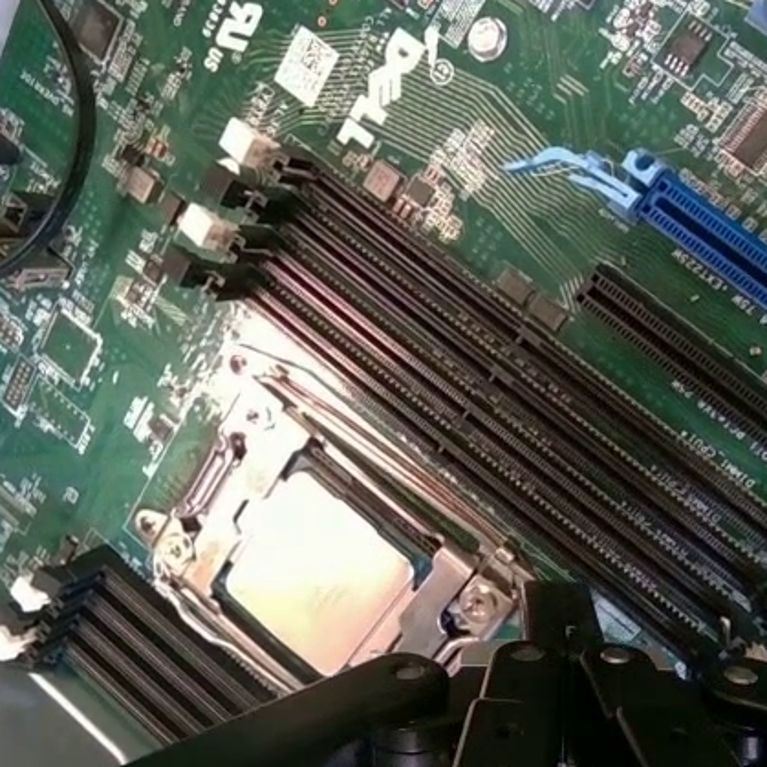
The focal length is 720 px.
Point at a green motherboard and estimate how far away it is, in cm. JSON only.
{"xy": [85, 372], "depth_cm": 19.2}
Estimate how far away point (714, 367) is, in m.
0.134
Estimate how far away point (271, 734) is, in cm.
9.0
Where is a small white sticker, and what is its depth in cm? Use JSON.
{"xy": [304, 70], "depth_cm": 15.7}
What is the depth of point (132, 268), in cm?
18.1
